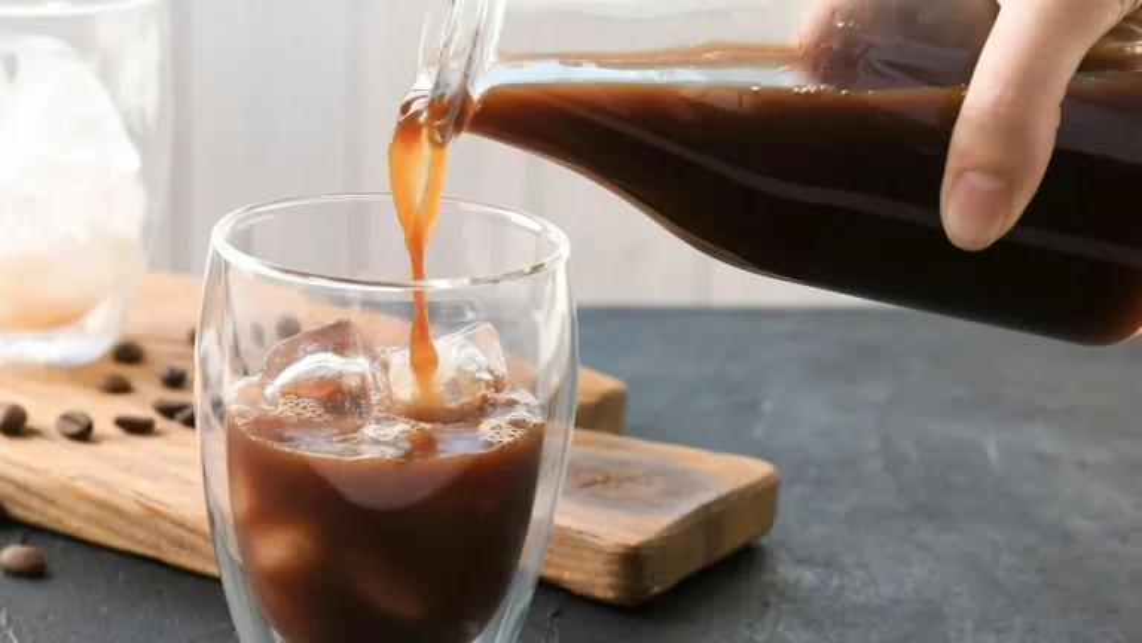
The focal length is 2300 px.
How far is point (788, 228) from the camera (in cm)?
50.8
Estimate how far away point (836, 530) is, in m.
0.620
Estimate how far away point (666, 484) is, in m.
0.606
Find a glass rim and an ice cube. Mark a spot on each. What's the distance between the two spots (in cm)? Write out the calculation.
Glass rim: pixel (382, 285), depth ≈ 48.1 cm
Ice cube: pixel (324, 377), depth ≈ 49.9 cm
Offset in the image plane ≈ 2.4 cm
Depth offset = 49.9 − 48.1 = 1.8 cm
Straight-line distance = √(offset in the image plane² + depth offset²) = √(2.4² + 1.8²) = 3.0 cm
